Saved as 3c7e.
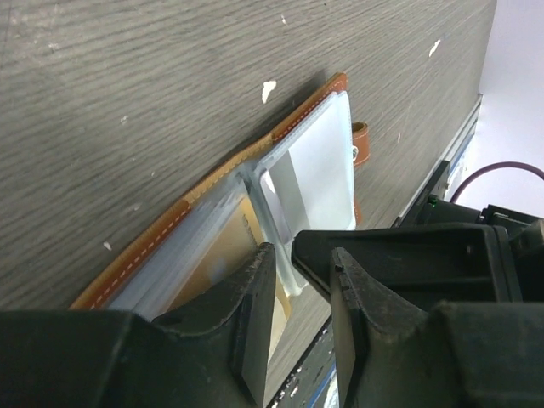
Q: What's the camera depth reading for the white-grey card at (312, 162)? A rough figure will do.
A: 0.16 m
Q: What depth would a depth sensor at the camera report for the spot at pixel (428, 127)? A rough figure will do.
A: 0.37 m
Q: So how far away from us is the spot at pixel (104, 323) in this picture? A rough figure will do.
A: 0.03 m
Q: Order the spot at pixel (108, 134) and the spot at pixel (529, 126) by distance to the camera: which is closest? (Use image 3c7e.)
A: the spot at pixel (108, 134)
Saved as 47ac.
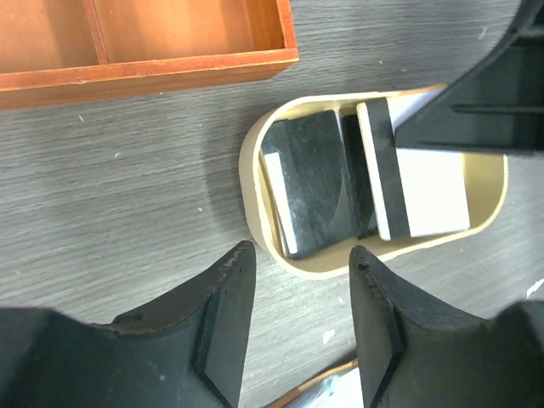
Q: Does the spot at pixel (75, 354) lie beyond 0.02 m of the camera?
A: yes
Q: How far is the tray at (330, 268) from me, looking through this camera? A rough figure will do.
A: 0.21 m
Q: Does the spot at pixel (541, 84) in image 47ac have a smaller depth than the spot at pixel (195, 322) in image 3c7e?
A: no
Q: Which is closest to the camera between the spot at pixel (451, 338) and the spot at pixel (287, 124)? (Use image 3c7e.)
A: the spot at pixel (451, 338)
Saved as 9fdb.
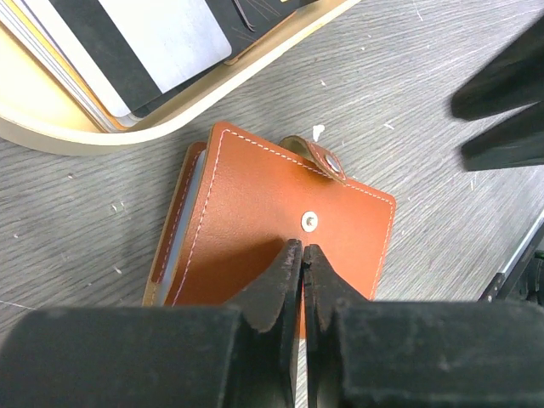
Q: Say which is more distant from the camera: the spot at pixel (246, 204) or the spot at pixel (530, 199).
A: the spot at pixel (530, 199)
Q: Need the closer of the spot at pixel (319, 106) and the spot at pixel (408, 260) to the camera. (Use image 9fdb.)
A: the spot at pixel (319, 106)
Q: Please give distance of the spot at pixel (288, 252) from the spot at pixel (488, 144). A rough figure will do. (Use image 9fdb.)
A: 0.07 m
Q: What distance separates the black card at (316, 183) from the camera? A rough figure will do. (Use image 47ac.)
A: 0.22 m
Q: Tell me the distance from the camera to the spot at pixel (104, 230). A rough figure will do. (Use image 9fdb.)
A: 0.13 m
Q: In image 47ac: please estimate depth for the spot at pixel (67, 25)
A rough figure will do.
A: 0.19 m
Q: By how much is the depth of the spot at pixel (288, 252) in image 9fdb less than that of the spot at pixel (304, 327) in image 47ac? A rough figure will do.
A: 0.13 m
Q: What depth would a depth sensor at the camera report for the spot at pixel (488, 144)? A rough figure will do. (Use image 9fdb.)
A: 0.10 m
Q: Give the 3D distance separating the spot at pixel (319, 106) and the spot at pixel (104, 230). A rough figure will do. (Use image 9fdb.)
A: 0.12 m
